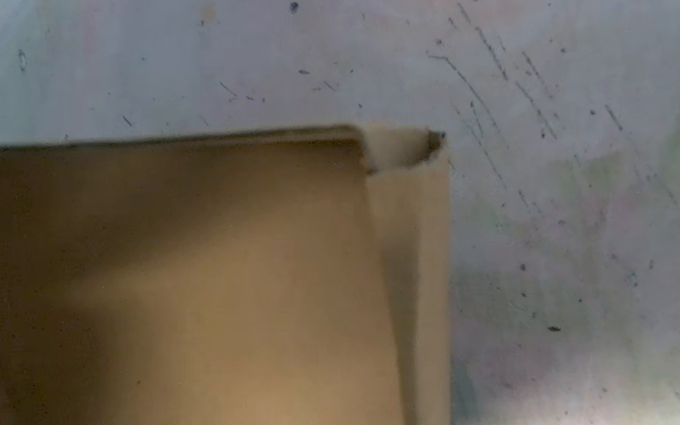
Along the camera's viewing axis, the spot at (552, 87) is 14.1 centimeters out.
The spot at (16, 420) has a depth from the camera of 17.3 centimeters.
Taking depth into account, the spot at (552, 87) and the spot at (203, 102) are 11.8 centimeters apart.
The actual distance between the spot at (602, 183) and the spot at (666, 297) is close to 3.4 centimeters.
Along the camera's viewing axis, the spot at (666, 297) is 12.3 centimeters out.
